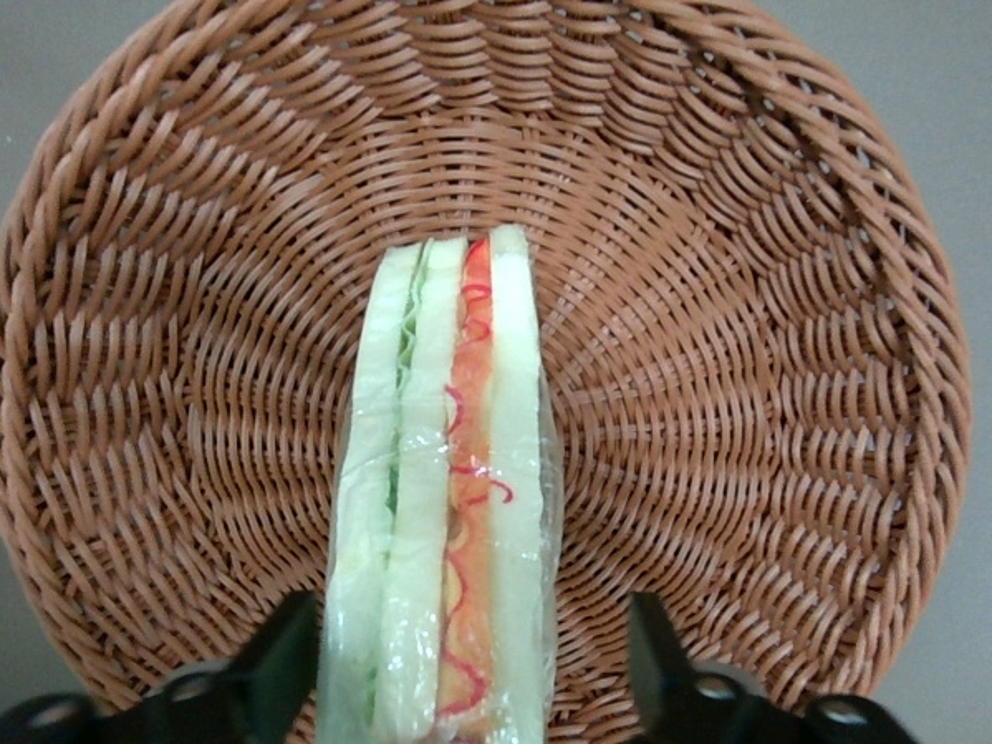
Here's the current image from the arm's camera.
Input: Counting pixel columns from the left edge, does the sandwich at column 447, row 464 sit in a higher-numbered column than the basket weave at column 737, row 332?
Options: no | yes
Output: no
Input: Should a person facing the camera turn left to look at the basket weave at column 737, row 332?
Options: no | yes
Output: yes
Input: If a fog effect that thickens with distance were added to this image, which of the sandwich at column 447, row 464 or the basket weave at column 737, row 332 would stay more clearly visible?
Options: the sandwich | the basket weave
Output: the sandwich
Input: If the camera fired its flash, would the sandwich at column 447, row 464 catch less of that light than the basket weave at column 737, row 332?
Options: yes | no
Output: no
